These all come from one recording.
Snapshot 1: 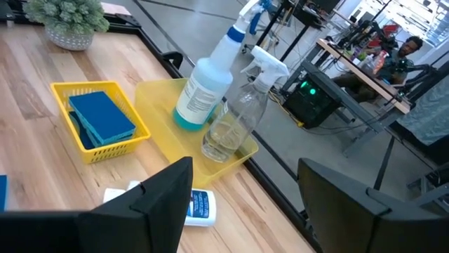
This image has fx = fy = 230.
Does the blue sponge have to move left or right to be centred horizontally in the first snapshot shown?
right
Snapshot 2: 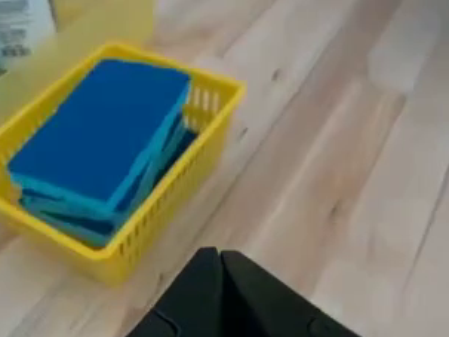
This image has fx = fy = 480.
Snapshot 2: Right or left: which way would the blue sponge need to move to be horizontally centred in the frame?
right
